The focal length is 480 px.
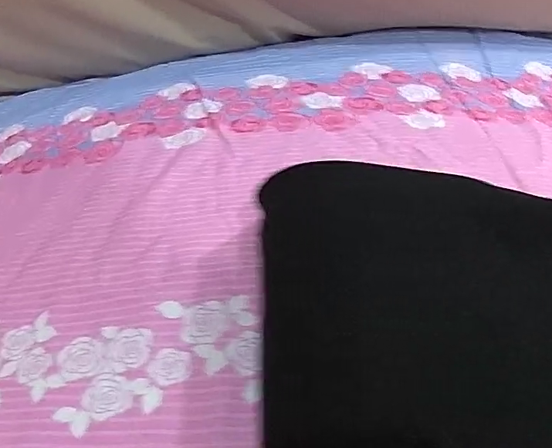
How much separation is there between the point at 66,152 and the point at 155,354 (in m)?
0.28

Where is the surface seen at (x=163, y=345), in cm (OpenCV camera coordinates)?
(-5.6, 6.0, 22.8)

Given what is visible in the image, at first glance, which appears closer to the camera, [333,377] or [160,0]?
[333,377]

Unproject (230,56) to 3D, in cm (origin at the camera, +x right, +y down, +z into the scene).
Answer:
(-5.0, -20.1, 54.5)

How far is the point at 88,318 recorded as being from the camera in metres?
0.25

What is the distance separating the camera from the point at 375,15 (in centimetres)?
50.6

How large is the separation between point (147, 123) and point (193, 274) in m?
0.23

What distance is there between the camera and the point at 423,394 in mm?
138

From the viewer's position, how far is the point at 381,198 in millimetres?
209

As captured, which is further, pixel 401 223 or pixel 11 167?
pixel 11 167

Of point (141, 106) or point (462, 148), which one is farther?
point (141, 106)

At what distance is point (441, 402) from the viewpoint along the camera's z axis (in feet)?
0.45

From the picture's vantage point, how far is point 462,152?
347 mm

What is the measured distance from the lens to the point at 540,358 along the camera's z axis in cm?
14.5

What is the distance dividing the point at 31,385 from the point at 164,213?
0.15 metres

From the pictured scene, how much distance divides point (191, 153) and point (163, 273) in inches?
5.48

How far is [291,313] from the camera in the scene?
17.0 cm

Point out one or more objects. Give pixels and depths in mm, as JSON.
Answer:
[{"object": "bed", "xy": [59, 244], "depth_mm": 307}]
